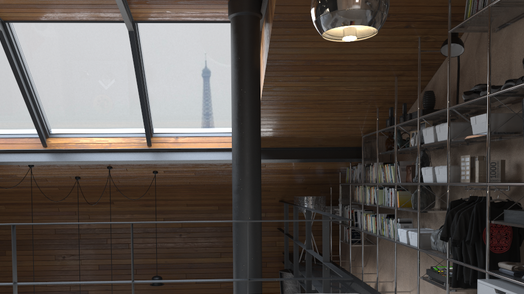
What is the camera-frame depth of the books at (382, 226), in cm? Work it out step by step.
Edges: (383, 213), (380, 235)
Actual size across the line of sight ≈ 24.7 cm
Size in pixels = √((383 - 380)² + (235 - 213)²) = 22 px
Focal length ≈ 500 px
Depth = focal length · actual size / size in pixels = 500 · 24.7 / 22 = 561.4 cm
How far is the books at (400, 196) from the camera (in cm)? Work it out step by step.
Edges: (400, 190), (400, 207)
Actual size across the line of sight ≈ 18.5 cm
Size in pixels = 207 - 190 = 17 px
Depth = focal length · actual size / size in pixels = 500 · 18.5 / 17 = 544.1 cm
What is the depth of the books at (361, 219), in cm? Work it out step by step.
Edges: (360, 209), (360, 228)
Actual size across the line of sight ≈ 25.0 cm
Size in pixels = 228 - 209 = 19 px
Depth = focal length · actual size / size in pixels = 500 · 25.0 / 19 = 657.9 cm
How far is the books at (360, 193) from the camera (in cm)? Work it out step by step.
Edges: (360, 185), (360, 203)
Actual size across the line of sight ≈ 22.9 cm
Size in pixels = 203 - 185 = 18 px
Depth = focal length · actual size / size in pixels = 500 · 22.9 / 18 = 636.1 cm
